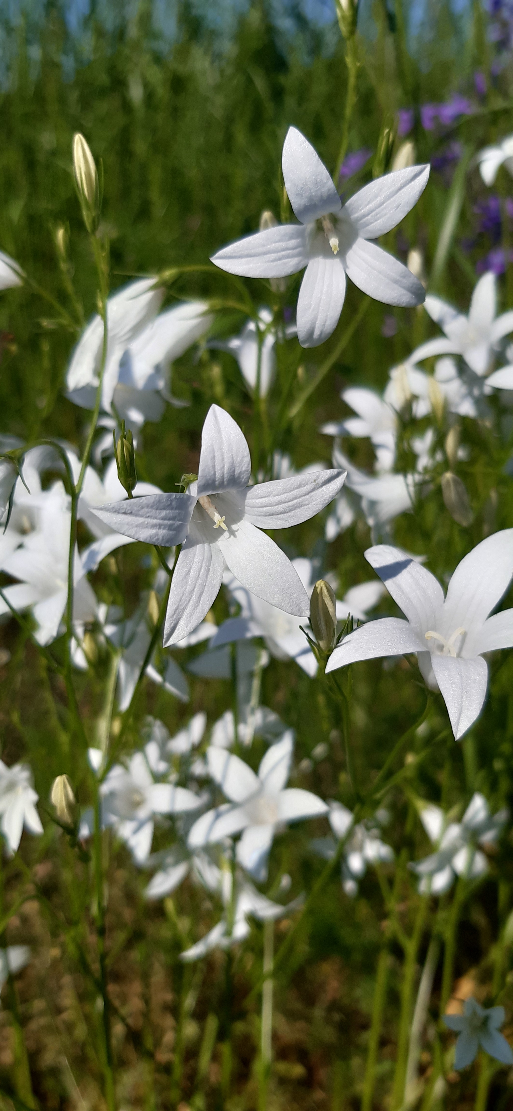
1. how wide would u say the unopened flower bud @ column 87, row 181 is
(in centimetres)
0.4 cm
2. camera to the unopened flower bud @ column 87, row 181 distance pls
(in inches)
6.9 in
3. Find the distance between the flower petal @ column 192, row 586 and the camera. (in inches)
5.8 in
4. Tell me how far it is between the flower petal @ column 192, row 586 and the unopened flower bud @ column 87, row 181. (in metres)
0.076 m
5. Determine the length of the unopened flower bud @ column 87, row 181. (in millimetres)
17 mm
